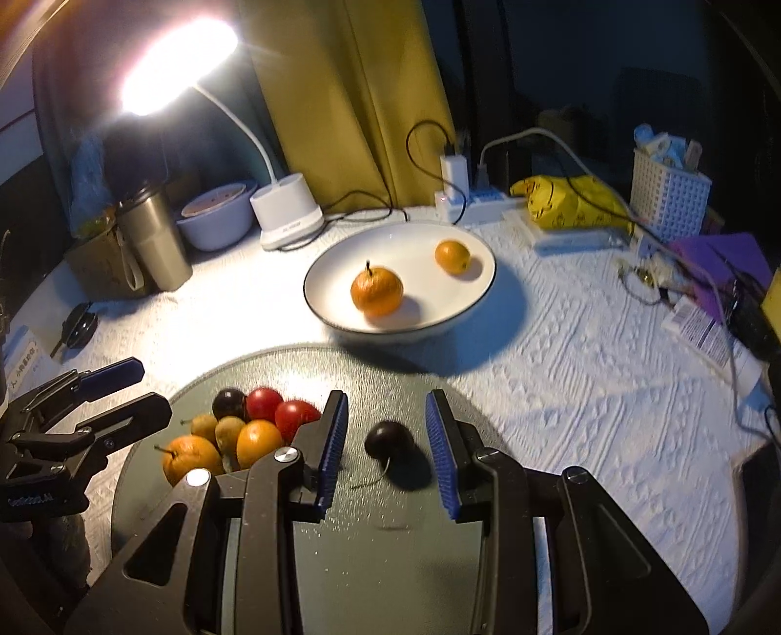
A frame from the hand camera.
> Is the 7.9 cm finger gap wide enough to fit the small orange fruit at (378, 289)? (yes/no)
Yes
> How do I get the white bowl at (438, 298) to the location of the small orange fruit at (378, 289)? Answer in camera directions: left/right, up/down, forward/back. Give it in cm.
5.2 left, then 0.5 up, then 2.7 back
